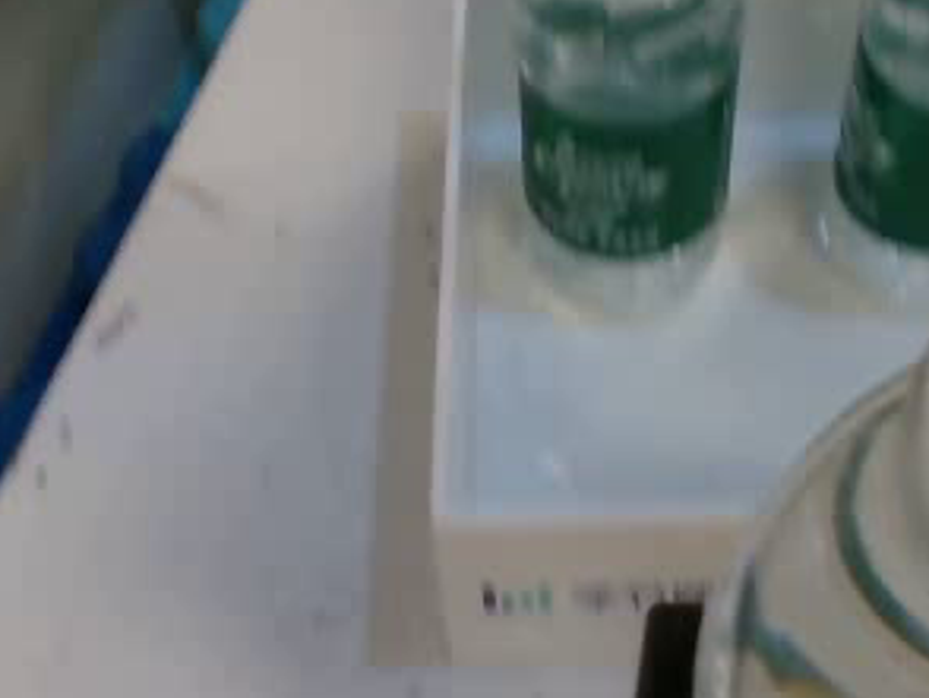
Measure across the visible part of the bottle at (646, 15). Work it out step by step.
Actual size ≈ 5.6 cm
Endpoints: (519, 15), (740, 15)
Apparent size = 740 − 519 = 221 px
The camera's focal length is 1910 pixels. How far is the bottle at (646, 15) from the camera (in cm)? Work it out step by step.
Depth = focal length × actual size ÷ apparent size = 1910 × 5.6 ÷ 221 = 48.4 cm
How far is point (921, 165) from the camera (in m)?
0.51
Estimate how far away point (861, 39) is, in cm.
51.0
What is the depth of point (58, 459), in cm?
55.2
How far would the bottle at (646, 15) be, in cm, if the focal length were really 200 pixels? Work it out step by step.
Depth = focal length × actual size ÷ apparent size = 200 × 5.6 ÷ 221 = 5.1 cm
